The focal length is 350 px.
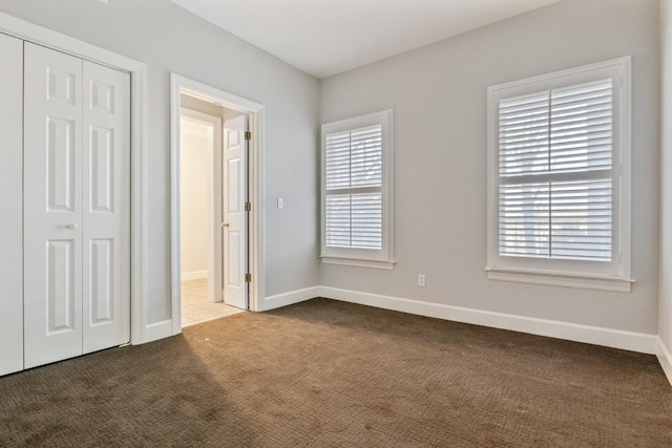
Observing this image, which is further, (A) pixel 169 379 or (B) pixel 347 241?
(B) pixel 347 241

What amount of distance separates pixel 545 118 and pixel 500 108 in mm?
399

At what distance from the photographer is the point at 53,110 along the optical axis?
2.45 metres

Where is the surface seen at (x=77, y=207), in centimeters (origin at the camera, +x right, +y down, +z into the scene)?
(-188, -12, 257)

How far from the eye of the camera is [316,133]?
15.2ft

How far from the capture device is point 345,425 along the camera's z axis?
174 cm

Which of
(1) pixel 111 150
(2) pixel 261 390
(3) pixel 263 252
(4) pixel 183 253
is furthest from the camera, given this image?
(4) pixel 183 253

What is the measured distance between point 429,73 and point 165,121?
2.64 meters

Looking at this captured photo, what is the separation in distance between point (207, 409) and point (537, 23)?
385 cm

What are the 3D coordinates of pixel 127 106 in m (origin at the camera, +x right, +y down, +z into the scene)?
(-1.67, -0.94, 2.83)

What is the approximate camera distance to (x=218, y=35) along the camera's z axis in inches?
136

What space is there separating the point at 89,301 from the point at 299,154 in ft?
8.77

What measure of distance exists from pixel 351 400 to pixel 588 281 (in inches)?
87.0

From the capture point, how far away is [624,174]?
2.68 metres

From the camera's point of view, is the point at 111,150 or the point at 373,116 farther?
the point at 373,116

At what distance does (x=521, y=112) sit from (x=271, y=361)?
2.95 m

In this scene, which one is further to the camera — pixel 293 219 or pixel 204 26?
pixel 293 219

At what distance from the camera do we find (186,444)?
5.20ft

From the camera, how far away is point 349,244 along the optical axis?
434cm

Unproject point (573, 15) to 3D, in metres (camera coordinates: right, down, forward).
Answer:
(1.96, -1.72, 2.91)

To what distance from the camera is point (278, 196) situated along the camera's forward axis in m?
4.15

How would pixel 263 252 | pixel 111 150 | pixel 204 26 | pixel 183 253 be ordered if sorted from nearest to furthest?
pixel 111 150
pixel 204 26
pixel 263 252
pixel 183 253

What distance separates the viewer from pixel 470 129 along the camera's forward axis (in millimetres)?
3434
